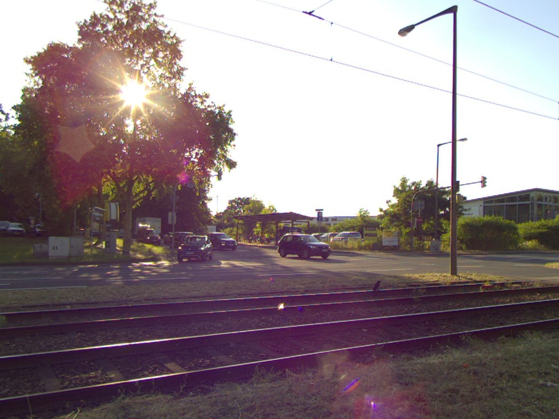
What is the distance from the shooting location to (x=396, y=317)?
8616 mm

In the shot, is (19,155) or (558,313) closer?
(558,313)

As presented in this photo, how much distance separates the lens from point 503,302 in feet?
35.0

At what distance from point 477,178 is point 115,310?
3539cm

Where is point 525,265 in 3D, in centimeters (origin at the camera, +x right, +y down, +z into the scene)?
(1237, 275, 2450)

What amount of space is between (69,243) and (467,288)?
21.6 m

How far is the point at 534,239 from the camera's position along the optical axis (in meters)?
59.4

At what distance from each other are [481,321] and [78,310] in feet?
25.0

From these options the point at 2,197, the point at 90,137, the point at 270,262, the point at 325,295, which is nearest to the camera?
the point at 325,295

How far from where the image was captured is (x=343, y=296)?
12122mm

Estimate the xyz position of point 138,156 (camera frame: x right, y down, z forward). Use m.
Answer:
(-13.06, -4.67, 41.91)

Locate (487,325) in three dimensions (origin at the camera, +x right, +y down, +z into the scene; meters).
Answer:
(3.35, 1.81, 7.75)

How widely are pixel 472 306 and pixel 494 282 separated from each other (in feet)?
21.6

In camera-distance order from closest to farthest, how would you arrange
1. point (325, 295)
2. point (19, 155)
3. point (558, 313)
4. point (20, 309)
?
1. point (20, 309)
2. point (558, 313)
3. point (325, 295)
4. point (19, 155)

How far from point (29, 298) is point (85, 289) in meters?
1.56

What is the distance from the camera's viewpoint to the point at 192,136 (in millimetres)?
39082

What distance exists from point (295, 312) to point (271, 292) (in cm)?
284

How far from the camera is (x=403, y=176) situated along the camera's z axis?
50.6m

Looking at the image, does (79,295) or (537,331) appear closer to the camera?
(537,331)

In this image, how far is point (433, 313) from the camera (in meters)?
9.19

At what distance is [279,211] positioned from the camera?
50893mm

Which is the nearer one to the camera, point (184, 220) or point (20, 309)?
point (20, 309)

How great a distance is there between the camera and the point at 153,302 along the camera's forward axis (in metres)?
9.40
